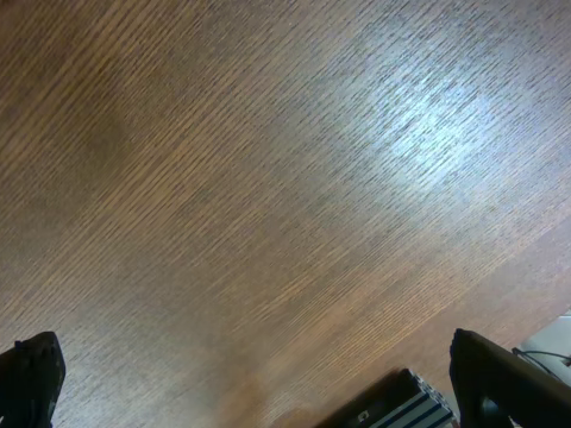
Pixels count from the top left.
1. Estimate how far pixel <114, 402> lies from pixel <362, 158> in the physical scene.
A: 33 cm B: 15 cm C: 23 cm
C
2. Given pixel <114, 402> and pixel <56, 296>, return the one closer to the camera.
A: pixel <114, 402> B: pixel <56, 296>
B
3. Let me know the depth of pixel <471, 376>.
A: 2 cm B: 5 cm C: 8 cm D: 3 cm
C
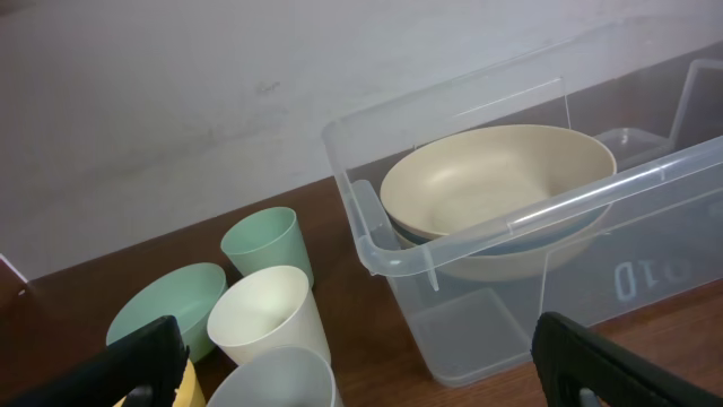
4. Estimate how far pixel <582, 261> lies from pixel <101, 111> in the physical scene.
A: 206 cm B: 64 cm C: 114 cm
B
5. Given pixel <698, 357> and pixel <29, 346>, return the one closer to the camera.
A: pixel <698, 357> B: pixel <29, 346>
A
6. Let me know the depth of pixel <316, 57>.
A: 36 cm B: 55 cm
B
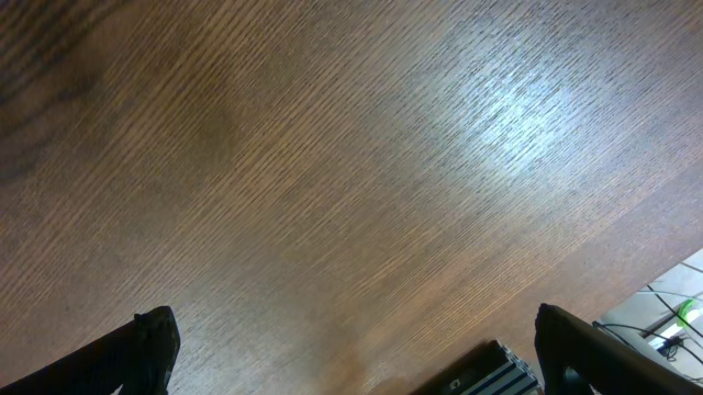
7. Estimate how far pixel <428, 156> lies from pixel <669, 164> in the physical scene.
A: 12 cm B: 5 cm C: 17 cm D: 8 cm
C
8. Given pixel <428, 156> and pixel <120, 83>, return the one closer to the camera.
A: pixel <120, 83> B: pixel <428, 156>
A
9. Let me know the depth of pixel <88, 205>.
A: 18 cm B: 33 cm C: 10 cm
A
